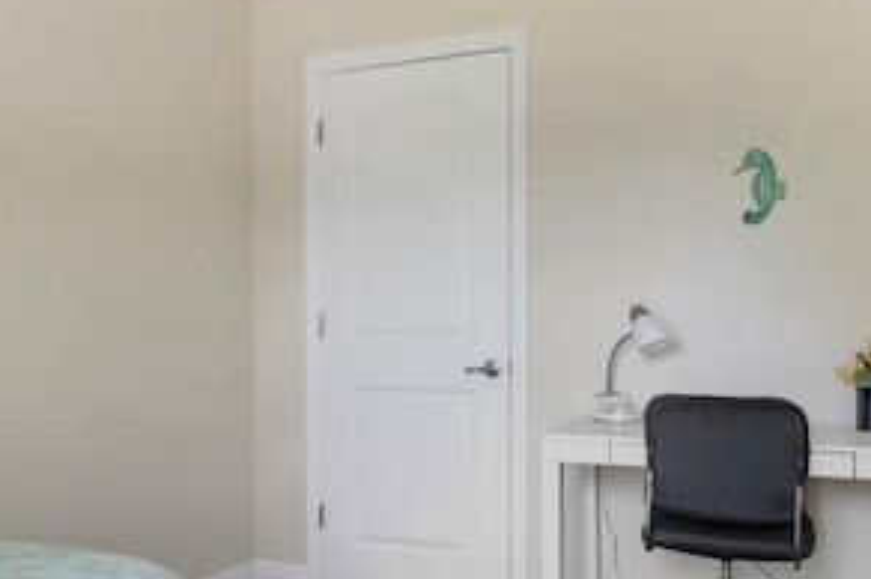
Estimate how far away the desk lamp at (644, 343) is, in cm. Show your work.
Edges: (654, 311), (598, 422)
True size ≈ 39.9 cm
Size in pixels = √((654 - 598)² + (422 - 311)²) = 124 px
Focal length ≈ 910 px
Distance from the camera = focal length × true size / size in pixels = 910 × 39.9 / 124 = 292.8 cm
